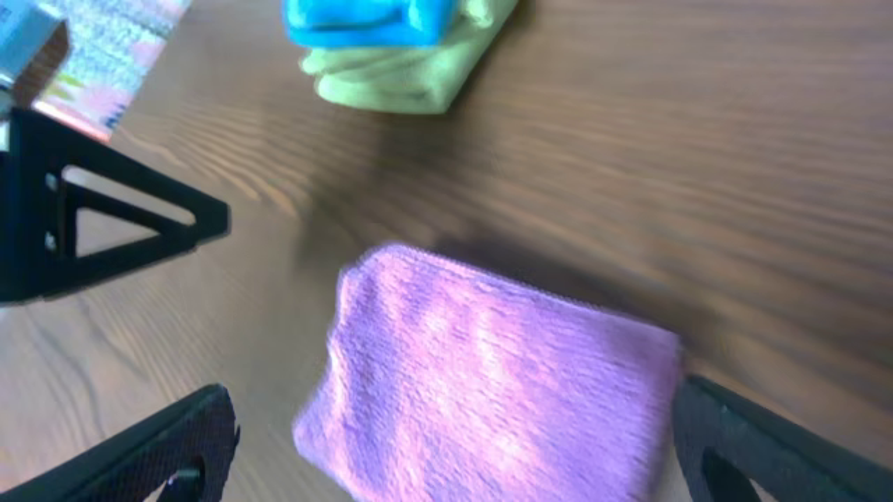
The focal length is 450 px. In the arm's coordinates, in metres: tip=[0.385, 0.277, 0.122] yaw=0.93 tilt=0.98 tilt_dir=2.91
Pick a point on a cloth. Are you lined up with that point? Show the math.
Cloth: at (494, 396)
Spot straight below the gripper: (568, 435)
Offset right in the image ≈ -0.027 m
Offset up in the image ≈ 0.015 m
Image right, in the arm's axes = (cos(yaw), sin(yaw)) = (cos(0.93), sin(0.93)) = (0.598, 0.802)
Image up, in the arm's axes = (-sin(yaw), cos(yaw)) = (-0.802, 0.598)
Move = offset right * image right + offset up * image up = -0.027 * (0.598, 0.802) + 0.015 * (-0.802, 0.598) = (-0.028, -0.013) m
New position = tip + move = (0.385, 0.277) + (-0.028, -0.013) = (0.357, 0.264) m
Length of the move = sqrt((-0.028)^2 + (-0.013)^2) = 0.031 m
Lined up (within 0.02 m)? 0.031 >= 0.02, so no
